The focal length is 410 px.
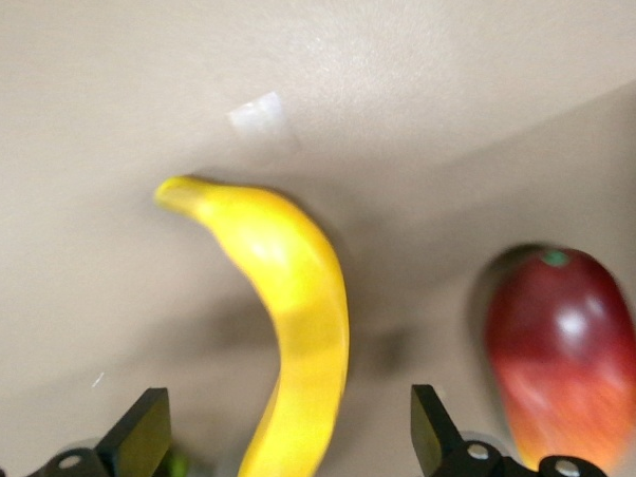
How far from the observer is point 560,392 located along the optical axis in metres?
0.165

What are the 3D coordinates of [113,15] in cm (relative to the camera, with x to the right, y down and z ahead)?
(-8.6, -9.4, 17.1)

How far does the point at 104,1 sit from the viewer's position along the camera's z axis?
0.558 ft

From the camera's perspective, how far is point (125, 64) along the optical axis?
0.177 metres

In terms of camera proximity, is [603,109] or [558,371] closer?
[558,371]

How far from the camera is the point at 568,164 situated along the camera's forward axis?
0.627 ft

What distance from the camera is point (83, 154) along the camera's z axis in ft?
0.611

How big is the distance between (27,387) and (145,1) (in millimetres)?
203

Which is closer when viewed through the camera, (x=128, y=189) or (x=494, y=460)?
(x=494, y=460)

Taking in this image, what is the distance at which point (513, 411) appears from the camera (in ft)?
0.603

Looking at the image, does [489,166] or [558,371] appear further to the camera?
[489,166]

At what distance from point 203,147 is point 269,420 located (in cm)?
13.0

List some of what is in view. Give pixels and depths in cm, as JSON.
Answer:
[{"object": "smooth curved banana", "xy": [295, 332], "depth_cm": 17.4}]

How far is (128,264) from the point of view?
0.200 meters

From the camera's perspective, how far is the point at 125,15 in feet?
0.563

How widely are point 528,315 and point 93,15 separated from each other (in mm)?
221

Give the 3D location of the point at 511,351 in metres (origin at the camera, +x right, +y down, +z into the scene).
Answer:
(0.082, 0.048, 0.173)

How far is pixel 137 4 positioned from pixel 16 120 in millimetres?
76
